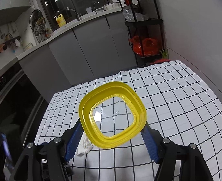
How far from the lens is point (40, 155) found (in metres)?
0.055

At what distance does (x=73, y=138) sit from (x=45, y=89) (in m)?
0.940

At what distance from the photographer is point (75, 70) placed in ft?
3.832

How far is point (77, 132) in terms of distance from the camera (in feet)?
0.296

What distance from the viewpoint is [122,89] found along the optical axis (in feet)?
0.412

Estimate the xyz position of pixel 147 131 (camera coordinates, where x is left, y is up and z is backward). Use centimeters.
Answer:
(-3.6, -4.0, -8.8)

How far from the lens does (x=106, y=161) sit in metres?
0.181

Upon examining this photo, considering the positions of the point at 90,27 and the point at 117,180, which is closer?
the point at 117,180

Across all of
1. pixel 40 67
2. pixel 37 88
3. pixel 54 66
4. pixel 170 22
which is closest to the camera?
pixel 170 22

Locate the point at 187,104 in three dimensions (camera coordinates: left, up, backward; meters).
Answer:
(-0.218, -0.036, -0.219)

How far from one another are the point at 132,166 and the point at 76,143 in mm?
152

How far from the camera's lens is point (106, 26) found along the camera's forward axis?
858 mm

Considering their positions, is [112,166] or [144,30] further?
[144,30]

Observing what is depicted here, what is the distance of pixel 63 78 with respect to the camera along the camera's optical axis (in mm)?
1143

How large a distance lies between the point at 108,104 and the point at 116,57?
0.870 metres

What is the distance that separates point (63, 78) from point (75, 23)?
26.68 inches

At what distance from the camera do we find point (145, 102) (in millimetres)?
280
